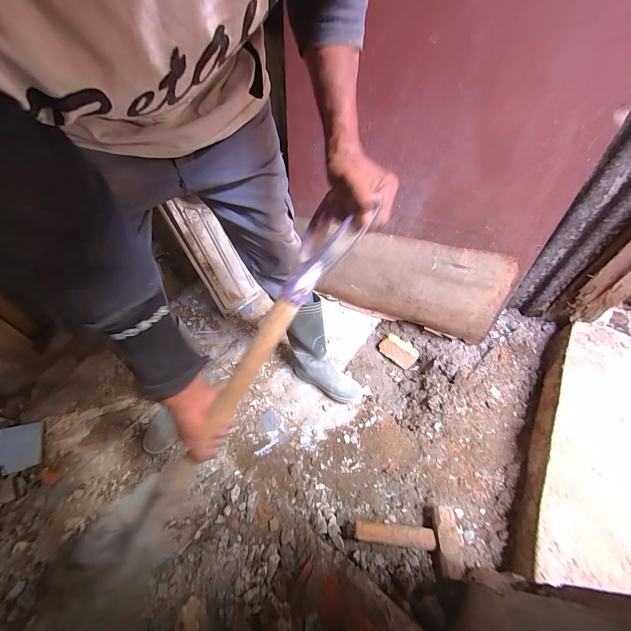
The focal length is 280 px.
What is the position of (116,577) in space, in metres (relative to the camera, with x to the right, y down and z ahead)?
(-0.358, 0.473, 0.502)

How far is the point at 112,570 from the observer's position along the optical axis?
1.750 feet

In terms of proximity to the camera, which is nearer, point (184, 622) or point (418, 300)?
point (184, 622)

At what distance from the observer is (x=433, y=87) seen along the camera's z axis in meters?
0.666

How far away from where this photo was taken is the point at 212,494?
28.96 inches

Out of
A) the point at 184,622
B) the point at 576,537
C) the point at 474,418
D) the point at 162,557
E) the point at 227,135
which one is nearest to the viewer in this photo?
the point at 227,135

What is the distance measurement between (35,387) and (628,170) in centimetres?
176.6

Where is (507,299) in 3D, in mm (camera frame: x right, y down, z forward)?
(606, -52, 879)

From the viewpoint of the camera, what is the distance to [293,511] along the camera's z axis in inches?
28.14

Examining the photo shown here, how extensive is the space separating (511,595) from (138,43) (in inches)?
31.33

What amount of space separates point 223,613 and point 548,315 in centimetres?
127.8

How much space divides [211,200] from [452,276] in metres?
0.752

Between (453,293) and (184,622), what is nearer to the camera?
(184,622)

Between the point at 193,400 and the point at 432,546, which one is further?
the point at 432,546

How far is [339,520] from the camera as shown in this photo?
0.696 meters

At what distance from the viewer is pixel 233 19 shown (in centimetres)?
20.6

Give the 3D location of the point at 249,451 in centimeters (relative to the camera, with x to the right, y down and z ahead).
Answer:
(-19.7, 40.5, 82.6)

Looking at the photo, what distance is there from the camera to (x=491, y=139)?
26.86 inches

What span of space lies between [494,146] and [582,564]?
0.909 m

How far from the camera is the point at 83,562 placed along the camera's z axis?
56.4cm

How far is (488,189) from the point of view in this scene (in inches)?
29.08

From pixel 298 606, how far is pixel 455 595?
0.308m

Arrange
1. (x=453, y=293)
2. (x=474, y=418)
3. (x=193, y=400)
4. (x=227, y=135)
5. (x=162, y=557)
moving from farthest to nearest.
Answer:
(x=453, y=293) > (x=474, y=418) > (x=162, y=557) > (x=227, y=135) > (x=193, y=400)
